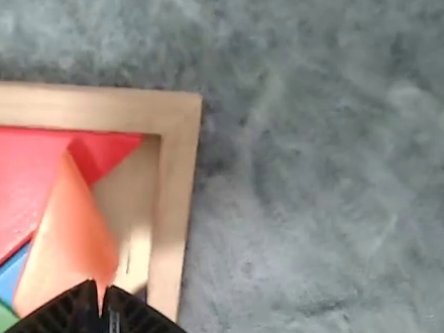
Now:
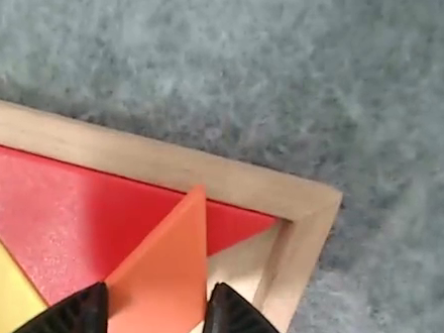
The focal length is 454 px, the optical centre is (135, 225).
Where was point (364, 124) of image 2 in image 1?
[207, 22]
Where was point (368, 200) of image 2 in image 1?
[234, 98]
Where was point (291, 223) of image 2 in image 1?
[160, 137]
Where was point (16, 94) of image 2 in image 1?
out of view
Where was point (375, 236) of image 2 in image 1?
[249, 132]
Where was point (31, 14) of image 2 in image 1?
out of view
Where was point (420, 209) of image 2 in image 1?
[284, 96]
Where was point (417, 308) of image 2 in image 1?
[307, 193]
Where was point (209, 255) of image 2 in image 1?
[91, 181]
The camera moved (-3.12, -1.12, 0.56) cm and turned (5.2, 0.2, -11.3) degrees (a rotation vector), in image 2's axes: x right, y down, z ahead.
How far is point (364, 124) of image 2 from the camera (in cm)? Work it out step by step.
In image 1: (207, 22)
Lens distortion: small
With the camera's turn undone = (207, 22) rotated by (-5.2, -0.2, 11.3) degrees = (236, 86)
Shift in x = 236 - 364 = -128 px
Pixels from centre = 236 - 135 = 101 px
Depth = (focal length · move right - pixels from centre · move ahead) / shift = (454 · (-3.12) - 101 · 0.56) / (-128) = (-1416.48 - 56.56) / (-128) = -1473.04 / (-128) = 11.5 cm
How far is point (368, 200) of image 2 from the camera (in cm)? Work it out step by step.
In image 1: (234, 98)
Lens distortion: small
With the camera's turn undone = (234, 98) rotated by (-5.2, -0.2, 11.3) degrees = (249, 162)
Shift in x = 249 - 368 = -119 px
Pixels from centre = 249 - 135 = 114 px
Depth = (focal length · move right - pixels from centre · move ahead) / shift = (454 · (-3.12) - 114 · 0.56) / (-119) = (-1416.48 - 63.84) / (-119) = -1480.32 / (-119) = 12.4 cm
